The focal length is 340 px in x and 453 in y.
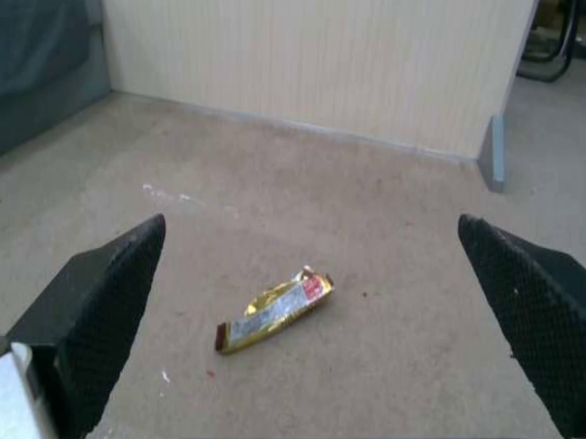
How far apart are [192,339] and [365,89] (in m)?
0.747

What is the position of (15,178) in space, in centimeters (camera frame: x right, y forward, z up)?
(-62.9, 74.2, 6.9)

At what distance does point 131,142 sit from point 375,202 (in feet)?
2.162

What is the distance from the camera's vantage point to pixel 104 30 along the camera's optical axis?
1.096 meters

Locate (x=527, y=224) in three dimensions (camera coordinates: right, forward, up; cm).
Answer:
(52.6, 76.7, -0.8)

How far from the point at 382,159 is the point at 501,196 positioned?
0.300 m

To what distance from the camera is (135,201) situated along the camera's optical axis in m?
0.715

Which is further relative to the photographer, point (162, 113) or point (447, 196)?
point (162, 113)

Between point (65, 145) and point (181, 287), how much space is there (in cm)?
57.7

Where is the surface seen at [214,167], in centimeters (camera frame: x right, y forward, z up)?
(-19.7, 84.9, 9.7)

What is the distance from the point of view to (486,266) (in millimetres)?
107

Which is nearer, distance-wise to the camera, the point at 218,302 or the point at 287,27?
the point at 218,302

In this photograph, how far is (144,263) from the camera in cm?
10.5

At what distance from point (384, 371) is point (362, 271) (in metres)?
0.167

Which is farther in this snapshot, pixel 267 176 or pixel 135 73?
pixel 135 73

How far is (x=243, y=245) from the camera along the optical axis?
0.636m

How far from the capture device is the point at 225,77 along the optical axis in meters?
1.075

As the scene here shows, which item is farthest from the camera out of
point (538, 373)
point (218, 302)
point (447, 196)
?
point (447, 196)

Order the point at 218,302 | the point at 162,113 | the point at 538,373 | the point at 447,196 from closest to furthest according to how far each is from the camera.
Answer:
the point at 538,373 < the point at 218,302 < the point at 447,196 < the point at 162,113

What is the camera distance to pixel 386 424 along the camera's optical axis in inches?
16.21

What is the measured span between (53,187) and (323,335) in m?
0.645

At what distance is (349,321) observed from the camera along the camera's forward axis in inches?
20.65

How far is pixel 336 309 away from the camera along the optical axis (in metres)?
0.539
